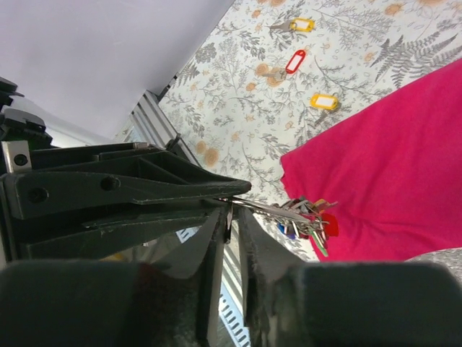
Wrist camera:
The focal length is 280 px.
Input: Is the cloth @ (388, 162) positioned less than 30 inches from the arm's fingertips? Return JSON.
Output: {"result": true}
